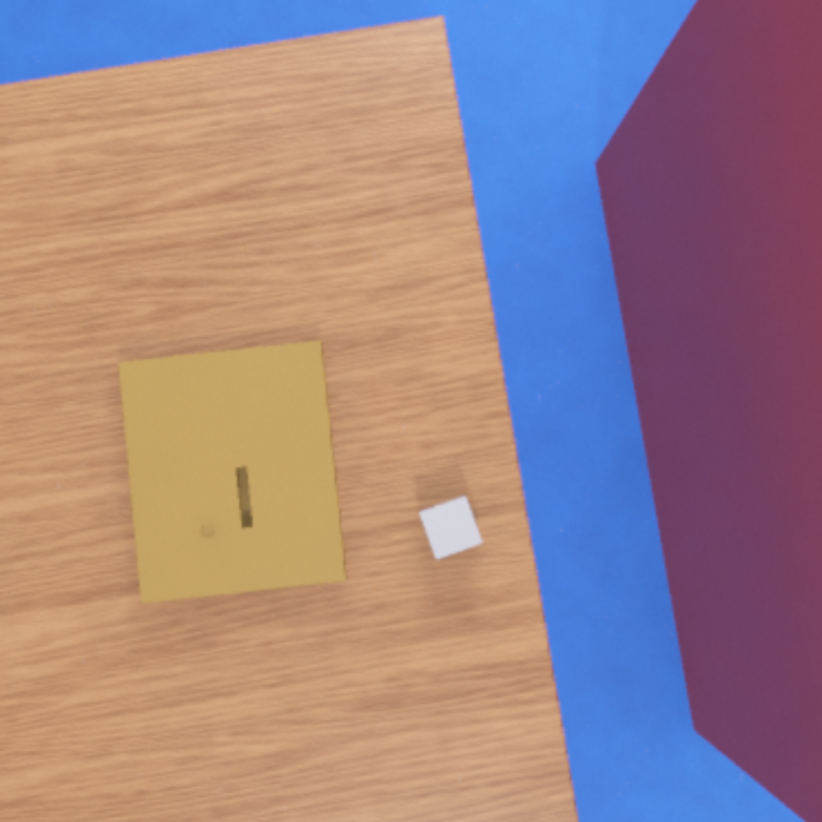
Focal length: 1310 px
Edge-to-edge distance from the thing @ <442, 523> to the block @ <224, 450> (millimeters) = 70 mm
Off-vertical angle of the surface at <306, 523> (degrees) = 90°
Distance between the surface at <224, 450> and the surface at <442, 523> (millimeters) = 200 mm
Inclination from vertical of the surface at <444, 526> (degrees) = 90°
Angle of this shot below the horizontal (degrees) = 87°
